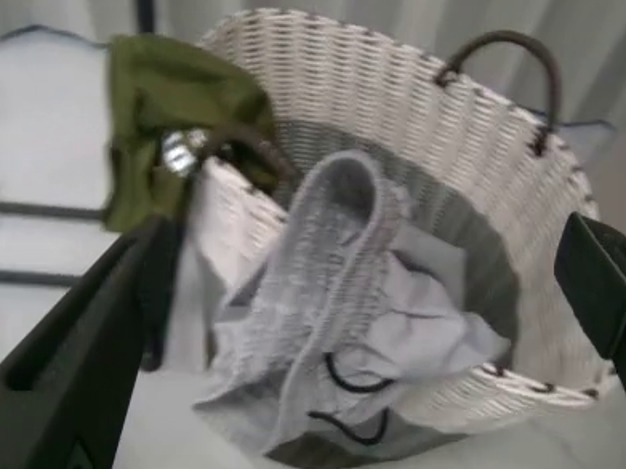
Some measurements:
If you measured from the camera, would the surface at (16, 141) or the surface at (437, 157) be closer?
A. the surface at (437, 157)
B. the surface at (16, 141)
A
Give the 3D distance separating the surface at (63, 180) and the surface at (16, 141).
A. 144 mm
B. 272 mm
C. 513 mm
A
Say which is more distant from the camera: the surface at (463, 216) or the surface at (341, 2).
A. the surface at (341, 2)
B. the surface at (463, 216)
A
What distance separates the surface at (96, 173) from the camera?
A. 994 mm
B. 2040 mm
A
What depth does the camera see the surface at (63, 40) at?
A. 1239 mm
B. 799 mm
A
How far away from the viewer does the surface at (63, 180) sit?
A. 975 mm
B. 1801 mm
A
